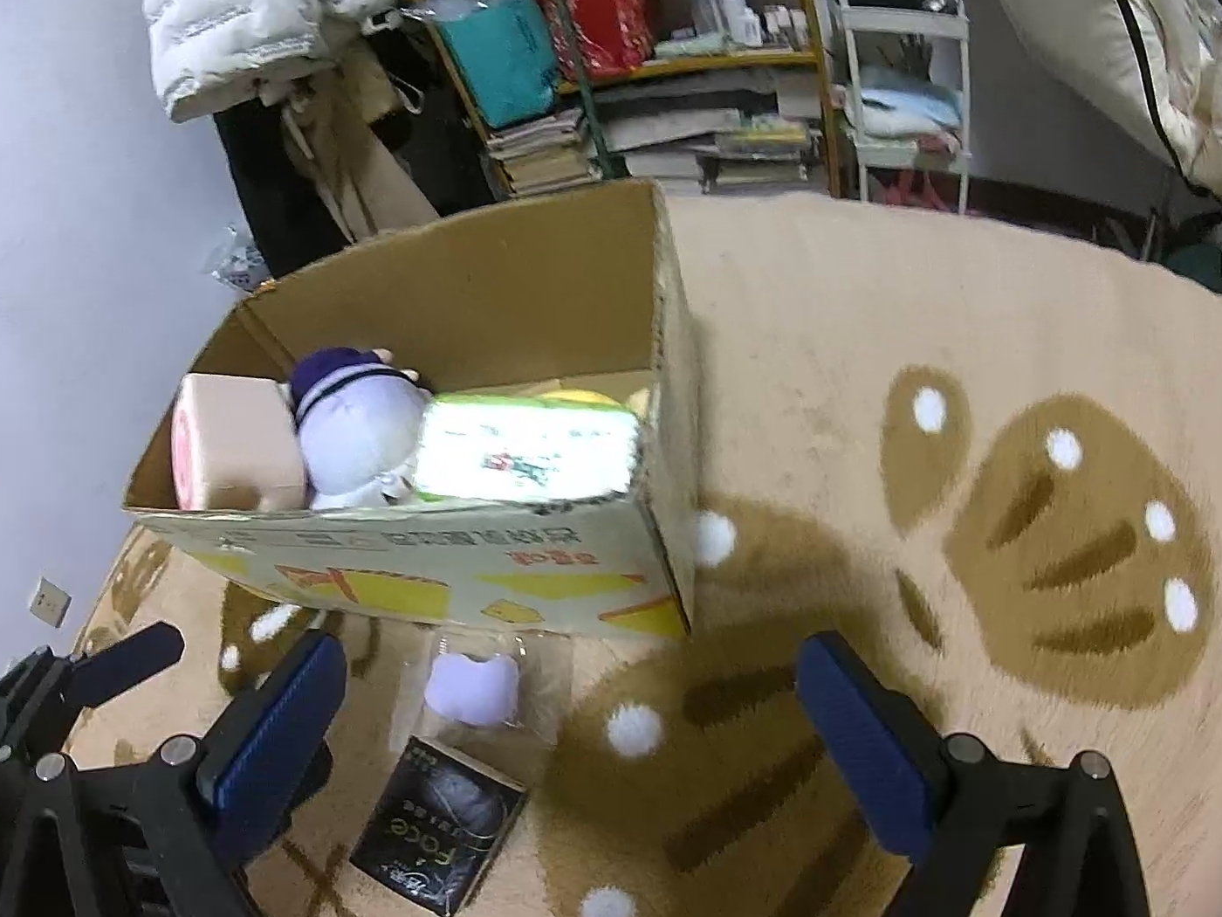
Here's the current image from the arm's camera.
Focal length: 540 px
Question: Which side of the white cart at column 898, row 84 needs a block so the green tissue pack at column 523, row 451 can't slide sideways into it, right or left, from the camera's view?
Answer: left

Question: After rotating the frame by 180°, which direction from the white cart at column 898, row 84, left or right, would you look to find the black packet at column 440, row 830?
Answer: right

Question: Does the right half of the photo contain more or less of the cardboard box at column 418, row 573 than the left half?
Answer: less

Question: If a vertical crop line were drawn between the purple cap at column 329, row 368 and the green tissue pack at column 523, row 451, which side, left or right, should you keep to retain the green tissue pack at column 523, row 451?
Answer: right

